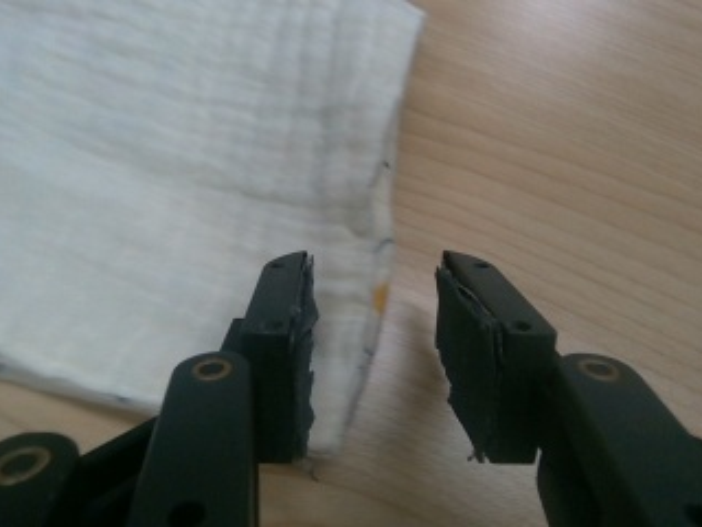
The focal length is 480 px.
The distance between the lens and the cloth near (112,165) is 13.2 cm.
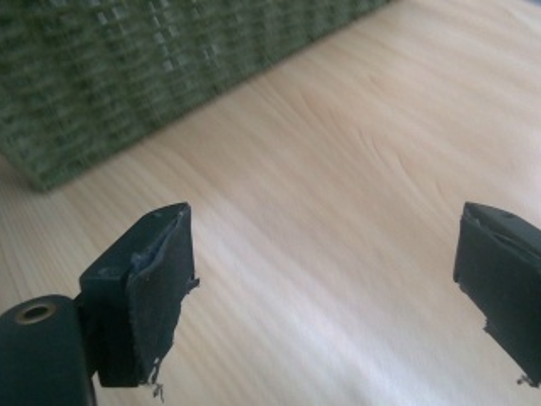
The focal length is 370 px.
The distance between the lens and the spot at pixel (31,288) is 20.7 cm.
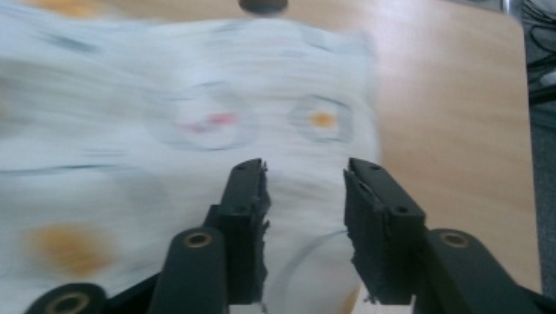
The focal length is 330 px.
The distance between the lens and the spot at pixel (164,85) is 24.4 cm.
